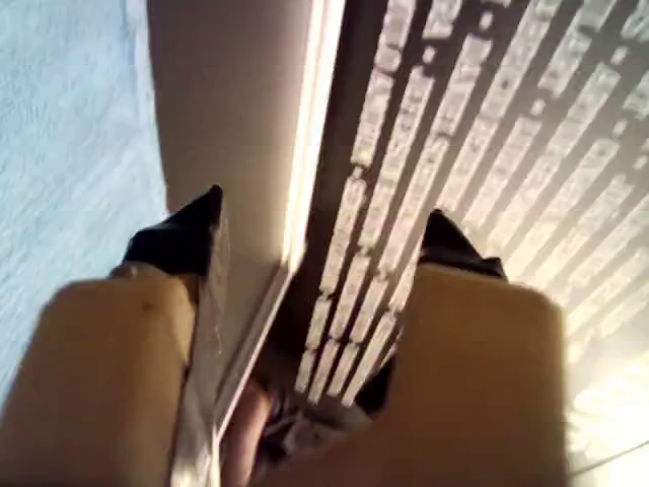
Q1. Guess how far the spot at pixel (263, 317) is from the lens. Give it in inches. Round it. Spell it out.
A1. thirty-one inches

